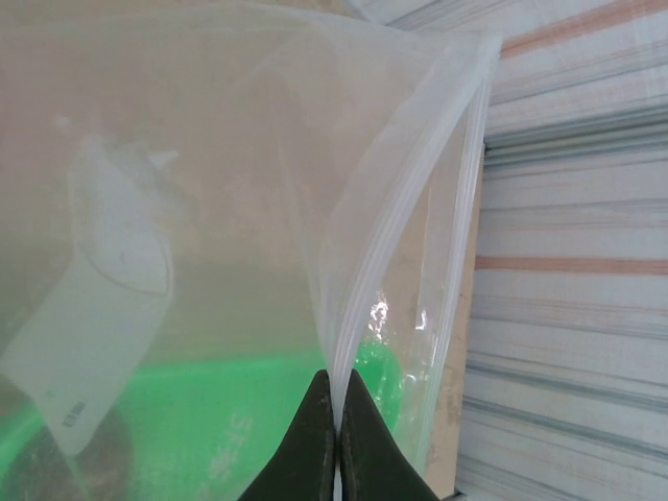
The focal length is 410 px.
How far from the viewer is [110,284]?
32.3 centimetres

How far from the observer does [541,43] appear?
1.940 ft

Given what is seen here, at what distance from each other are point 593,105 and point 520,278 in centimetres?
34.4

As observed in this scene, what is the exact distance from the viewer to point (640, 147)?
73.6 centimetres

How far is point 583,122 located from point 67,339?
0.885m

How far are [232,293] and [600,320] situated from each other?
0.673 metres

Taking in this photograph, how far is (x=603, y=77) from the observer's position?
0.643 m

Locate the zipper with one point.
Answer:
(387, 235)

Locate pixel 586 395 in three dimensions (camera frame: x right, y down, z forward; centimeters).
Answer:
(45.5, 26.1, 71.4)

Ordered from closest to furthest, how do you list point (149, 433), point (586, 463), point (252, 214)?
point (149, 433) → point (252, 214) → point (586, 463)

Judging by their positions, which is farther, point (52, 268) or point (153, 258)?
point (153, 258)

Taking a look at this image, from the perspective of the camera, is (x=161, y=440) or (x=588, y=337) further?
(x=588, y=337)

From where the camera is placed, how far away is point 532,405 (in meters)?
0.766

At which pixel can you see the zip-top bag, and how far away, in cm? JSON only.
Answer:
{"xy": [209, 209], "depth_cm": 38.7}

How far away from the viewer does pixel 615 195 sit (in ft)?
2.453

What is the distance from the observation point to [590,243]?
2.490ft

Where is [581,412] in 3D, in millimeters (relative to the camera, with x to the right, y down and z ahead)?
(447, 292, 713)

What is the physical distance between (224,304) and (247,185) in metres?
0.122

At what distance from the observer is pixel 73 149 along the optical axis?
0.303m
